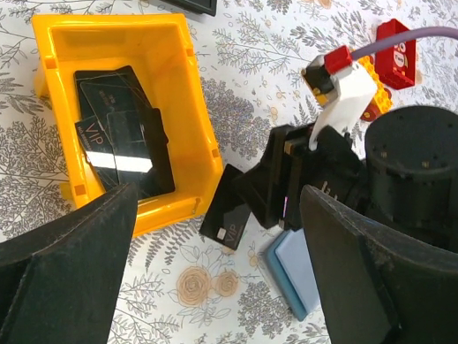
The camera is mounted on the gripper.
If a laser pointer's dot moved from the dark glossy card @ 98,148 to the black credit card @ 227,214 on a screen displaying this picture, would it travel right or left?
right
If a robot misplaced the black credit card @ 227,214 onto the dark glossy card @ 98,148's location, which direction in the image fixes it, left or right?
right
In standard image coordinates, where y grows downward, which of the black credit card @ 227,214 or the dark glossy card @ 98,148 has the smaller y value?
the dark glossy card
